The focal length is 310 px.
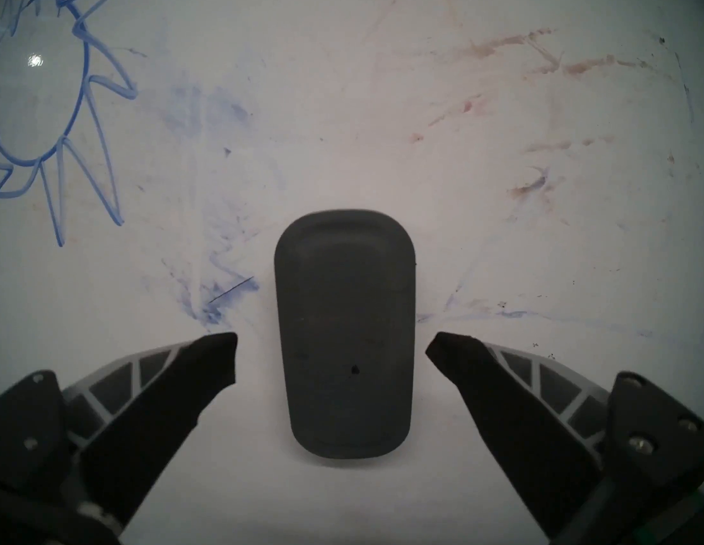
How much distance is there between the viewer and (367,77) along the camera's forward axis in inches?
4.96

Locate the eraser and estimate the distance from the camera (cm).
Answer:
(343, 334), 13.4 cm

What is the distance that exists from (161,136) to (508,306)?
189mm

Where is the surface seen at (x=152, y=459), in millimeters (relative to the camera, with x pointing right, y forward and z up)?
(-50, 69, -48)

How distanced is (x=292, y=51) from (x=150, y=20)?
0.238 feet

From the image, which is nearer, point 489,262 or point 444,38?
point 444,38

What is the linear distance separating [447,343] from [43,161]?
21.7 cm

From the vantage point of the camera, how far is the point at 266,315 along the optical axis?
157mm

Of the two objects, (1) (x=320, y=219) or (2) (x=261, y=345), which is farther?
(2) (x=261, y=345)

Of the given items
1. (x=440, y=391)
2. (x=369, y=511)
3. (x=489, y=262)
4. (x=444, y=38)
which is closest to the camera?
(x=444, y=38)

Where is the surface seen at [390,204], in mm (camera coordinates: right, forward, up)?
(18, 142, 31)

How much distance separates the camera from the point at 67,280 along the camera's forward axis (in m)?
0.150

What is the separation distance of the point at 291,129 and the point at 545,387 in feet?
0.429

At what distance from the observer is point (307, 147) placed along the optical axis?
13.4cm

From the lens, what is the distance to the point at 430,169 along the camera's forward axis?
0.138 metres

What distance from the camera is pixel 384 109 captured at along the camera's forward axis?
13.0cm

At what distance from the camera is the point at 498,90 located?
0.127 meters

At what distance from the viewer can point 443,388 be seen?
0.171 meters
